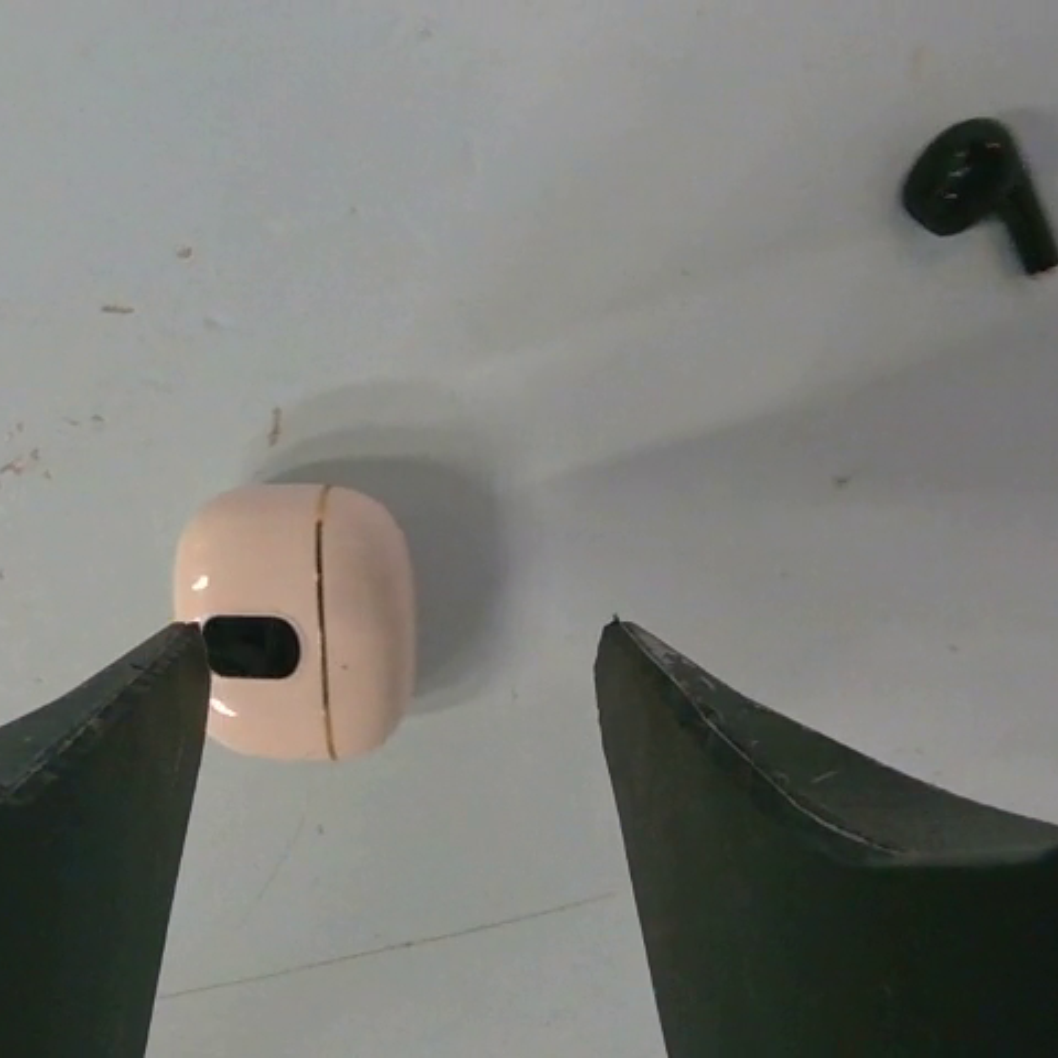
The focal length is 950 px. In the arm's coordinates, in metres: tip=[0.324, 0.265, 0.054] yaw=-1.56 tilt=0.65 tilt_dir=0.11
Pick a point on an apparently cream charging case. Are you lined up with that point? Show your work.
Apparently cream charging case: at (296, 585)
Going straight down, the gripper lands at: (413, 592)
Error right in the picture ≈ -0.021 m
Error up in the picture ≈ 0.003 m
Picture right, in the arm's axes = (cos(yaw), sin(yaw)) = (cos(-1.56), sin(-1.56)) = (0.011, -1.000)
Picture up, in the arm's axes = (-sin(yaw), cos(yaw)) = (1.000, 0.011)
Move = error right * picture right + error up * picture up = -0.021 * (0.011, -1.000) + 0.003 * (1.000, 0.011) = (0.003, 0.021) m
Goal = tip + move = (0.324, 0.265) + (0.003, 0.021) = (0.327, 0.286) m
Length of the move = sqrt(0.003^2 + 0.021^2) = 0.021 m
Lined up (within 0.02 m)? 0.021 >= 0.02, so no
